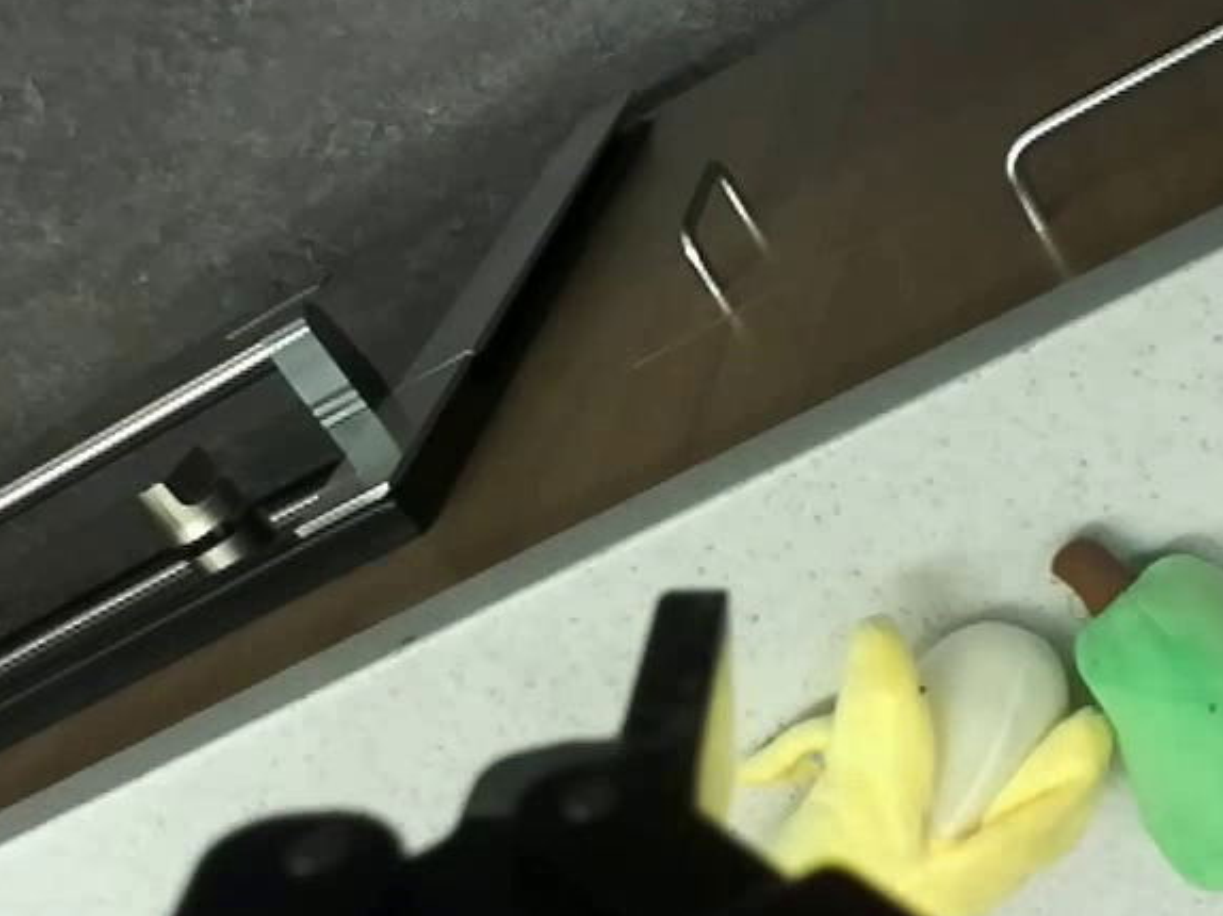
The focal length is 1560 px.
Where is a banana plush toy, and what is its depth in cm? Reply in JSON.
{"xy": [949, 802], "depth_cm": 39.8}
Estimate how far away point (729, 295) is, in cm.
63.0
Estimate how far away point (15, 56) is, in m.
1.31
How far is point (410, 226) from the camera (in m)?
1.36
